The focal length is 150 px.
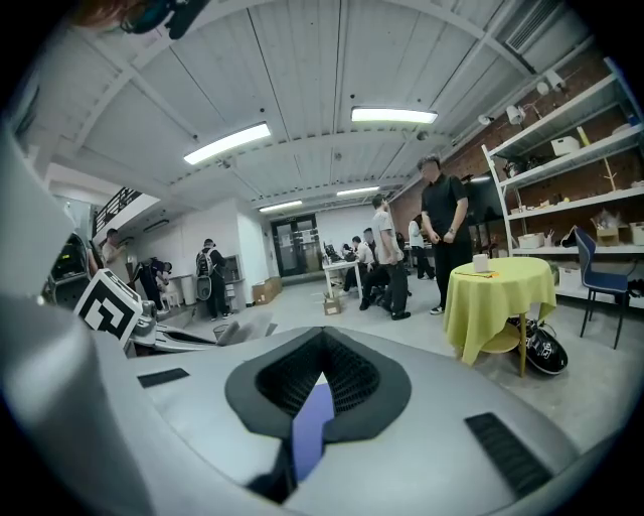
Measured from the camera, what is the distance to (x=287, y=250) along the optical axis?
4685mm

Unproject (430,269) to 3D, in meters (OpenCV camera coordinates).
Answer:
(2.192, 0.362, 2.789)

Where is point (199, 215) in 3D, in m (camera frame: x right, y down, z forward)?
(-3.303, -0.979, 3.324)

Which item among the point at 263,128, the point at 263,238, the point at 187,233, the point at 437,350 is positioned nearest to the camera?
the point at 437,350

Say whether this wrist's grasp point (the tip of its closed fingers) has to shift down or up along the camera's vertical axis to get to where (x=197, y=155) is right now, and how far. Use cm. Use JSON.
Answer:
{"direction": "up", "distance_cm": 126.5}

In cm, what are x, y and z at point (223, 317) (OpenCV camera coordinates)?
(-205.4, 134.4, 264.6)

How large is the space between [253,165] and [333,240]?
2.969 meters

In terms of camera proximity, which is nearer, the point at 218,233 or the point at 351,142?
the point at 351,142

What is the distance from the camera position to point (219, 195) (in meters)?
3.200

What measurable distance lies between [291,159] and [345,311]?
9.568 feet

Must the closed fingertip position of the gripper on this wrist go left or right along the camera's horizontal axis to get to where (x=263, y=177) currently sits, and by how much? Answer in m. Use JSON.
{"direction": "left", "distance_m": 1.359}

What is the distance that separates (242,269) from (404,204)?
4953 mm

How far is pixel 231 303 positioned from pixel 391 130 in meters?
4.683

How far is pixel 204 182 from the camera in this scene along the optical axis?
8.327ft

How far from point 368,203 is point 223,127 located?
170.06 inches

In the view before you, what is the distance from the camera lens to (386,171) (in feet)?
11.951

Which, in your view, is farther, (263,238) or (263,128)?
(263,238)

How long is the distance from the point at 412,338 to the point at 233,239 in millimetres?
3807

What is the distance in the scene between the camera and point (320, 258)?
465.8 cm

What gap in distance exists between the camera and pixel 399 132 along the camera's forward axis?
2153mm

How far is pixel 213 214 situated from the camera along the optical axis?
3342 mm

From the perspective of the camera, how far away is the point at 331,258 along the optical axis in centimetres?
266.6

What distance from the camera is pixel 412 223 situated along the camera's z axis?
3005 mm

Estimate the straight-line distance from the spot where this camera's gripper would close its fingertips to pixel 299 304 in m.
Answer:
3.062

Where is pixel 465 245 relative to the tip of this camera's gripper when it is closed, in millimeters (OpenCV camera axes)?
(1345, -117, 1038)

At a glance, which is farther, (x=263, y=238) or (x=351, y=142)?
(x=263, y=238)

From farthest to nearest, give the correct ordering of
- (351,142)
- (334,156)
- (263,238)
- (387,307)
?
(263,238)
(334,156)
(351,142)
(387,307)
